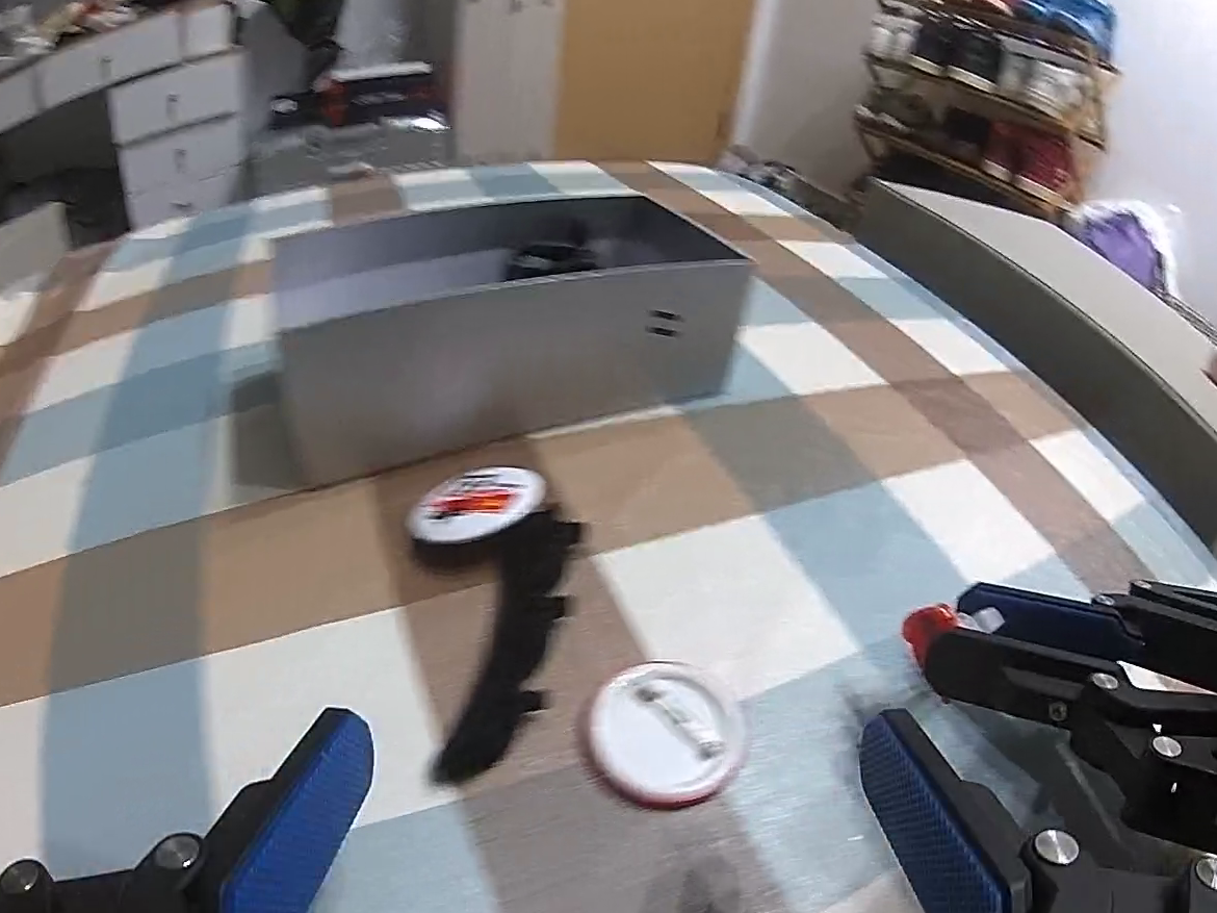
Let me know whether the white pin badge exceeds 2 cm in width. Answer yes or no. Yes
Which one is deeper in the image, the black toothed hair clip or the open silver box? The open silver box
Give me the depth of the white pin badge. Roughly is fine. Around 16 cm
Find the real distance, not the image one, between the open silver box at x=510, y=365 and the white pin badge at x=666, y=747. Roughly is fine. Around 14 cm
